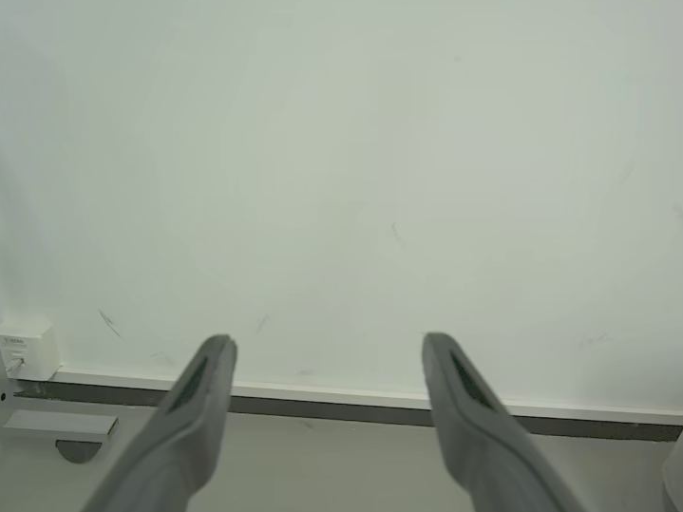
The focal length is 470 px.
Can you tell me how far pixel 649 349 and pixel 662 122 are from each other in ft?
1.230

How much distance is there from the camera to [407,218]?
2.307ft

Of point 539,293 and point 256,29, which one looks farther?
point 539,293

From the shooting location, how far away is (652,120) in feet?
2.166

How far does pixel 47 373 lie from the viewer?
747mm

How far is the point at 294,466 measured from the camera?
28.20 inches

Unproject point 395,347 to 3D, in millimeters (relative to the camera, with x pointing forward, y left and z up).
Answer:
(781, -93, -157)

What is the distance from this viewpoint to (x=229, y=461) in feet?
2.340

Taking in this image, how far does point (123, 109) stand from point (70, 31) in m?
0.111

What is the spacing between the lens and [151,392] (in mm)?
796

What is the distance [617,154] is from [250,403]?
0.700m

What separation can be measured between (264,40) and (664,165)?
0.579 metres

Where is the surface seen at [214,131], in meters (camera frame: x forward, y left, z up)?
(0.655, 0.177, 0.172)

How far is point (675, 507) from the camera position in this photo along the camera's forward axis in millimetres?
583

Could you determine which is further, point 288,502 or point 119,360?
point 119,360

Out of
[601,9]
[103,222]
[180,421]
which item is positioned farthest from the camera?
[103,222]

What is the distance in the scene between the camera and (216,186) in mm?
682

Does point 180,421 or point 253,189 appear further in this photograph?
point 253,189

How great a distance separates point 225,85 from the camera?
0.636 m

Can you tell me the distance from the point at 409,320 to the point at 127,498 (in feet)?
2.353

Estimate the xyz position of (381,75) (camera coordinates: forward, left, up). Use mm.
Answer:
(637, -52, 235)

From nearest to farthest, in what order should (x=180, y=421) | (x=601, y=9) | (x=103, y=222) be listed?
1. (x=180, y=421)
2. (x=601, y=9)
3. (x=103, y=222)

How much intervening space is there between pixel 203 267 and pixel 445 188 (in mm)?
387
